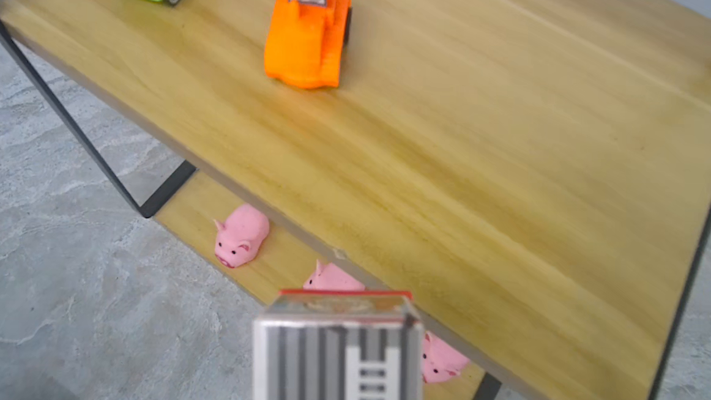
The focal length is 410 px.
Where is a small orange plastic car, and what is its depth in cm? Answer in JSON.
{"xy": [312, 7], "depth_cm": 14.9}
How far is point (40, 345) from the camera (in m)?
0.297
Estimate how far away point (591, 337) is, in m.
0.134
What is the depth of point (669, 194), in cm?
15.6
